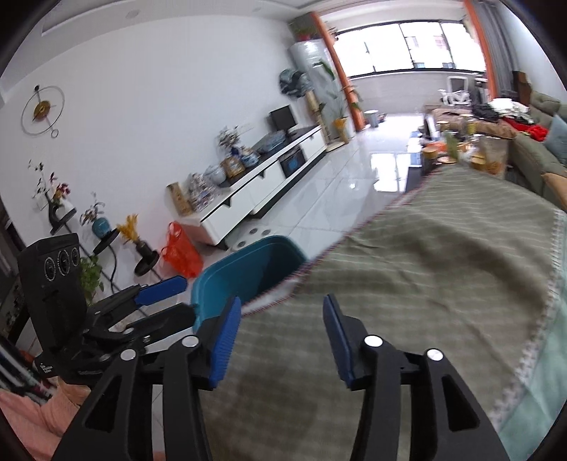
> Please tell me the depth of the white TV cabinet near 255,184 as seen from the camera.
175 centimetres
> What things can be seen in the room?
There is a teal tub, a red plastic bag, a long white cabinet, potted plants, a wall ornament, a green sofa and a cloth-covered surface.
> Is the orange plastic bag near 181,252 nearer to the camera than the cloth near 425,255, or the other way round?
the cloth
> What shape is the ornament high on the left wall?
It is round.
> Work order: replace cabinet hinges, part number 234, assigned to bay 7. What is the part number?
The part number is 234.
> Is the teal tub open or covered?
The teal tub is open at the top.
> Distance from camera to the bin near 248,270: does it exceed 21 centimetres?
yes
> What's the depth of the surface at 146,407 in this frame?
5 centimetres
